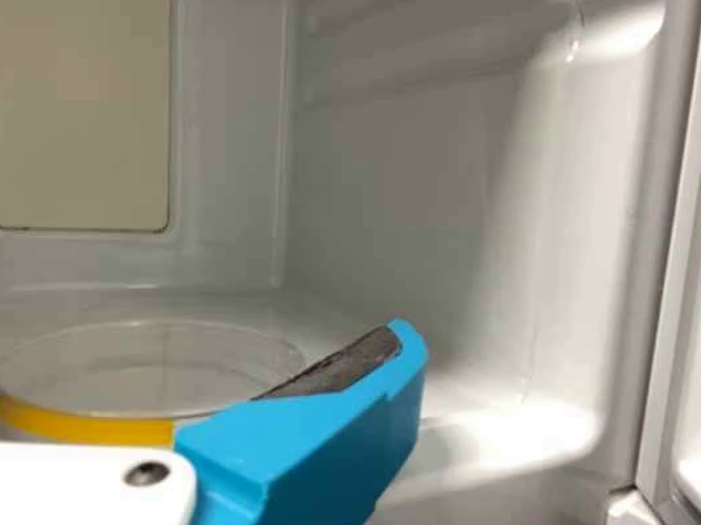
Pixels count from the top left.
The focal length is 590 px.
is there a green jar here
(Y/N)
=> N
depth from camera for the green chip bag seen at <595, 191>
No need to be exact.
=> Not in the image
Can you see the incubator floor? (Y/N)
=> Y
